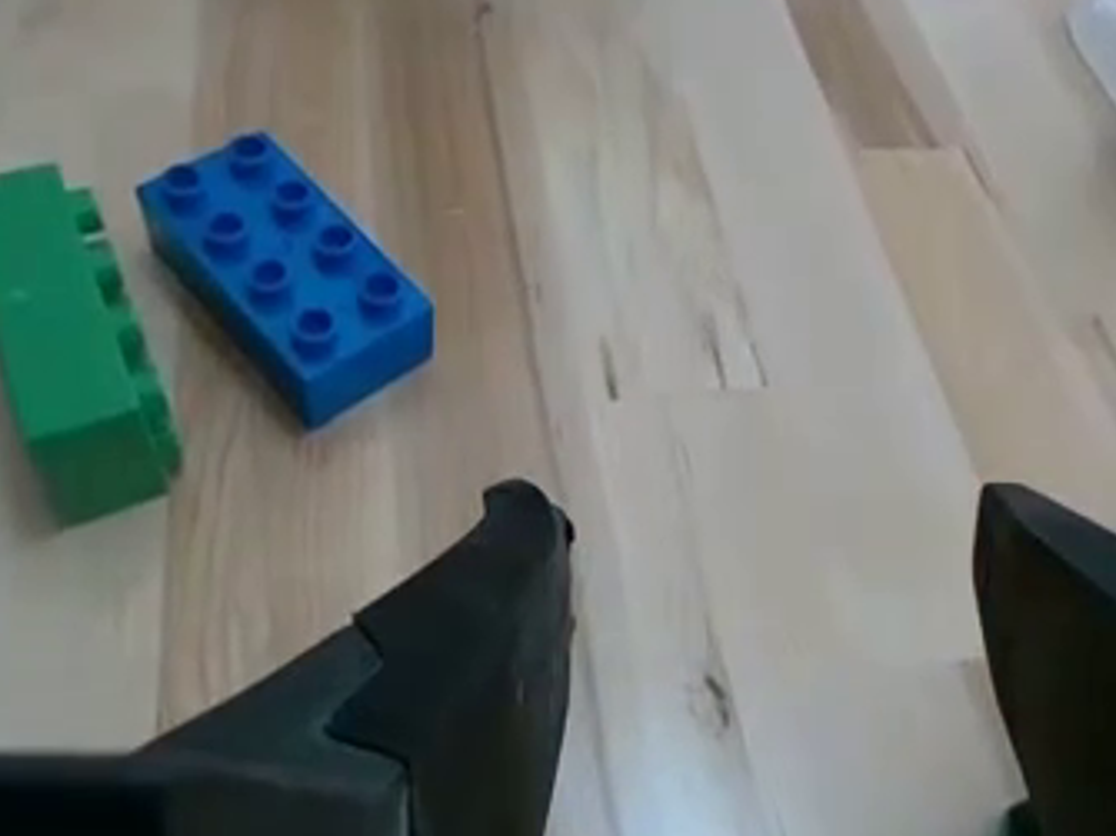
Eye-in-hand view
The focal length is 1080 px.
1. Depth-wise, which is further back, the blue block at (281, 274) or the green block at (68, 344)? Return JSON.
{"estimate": "blue block"}
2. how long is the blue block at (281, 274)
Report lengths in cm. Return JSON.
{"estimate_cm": 6.5}
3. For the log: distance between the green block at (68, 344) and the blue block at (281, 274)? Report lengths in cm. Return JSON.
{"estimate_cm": 4.4}
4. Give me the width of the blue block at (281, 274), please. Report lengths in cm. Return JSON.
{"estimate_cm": 3.4}
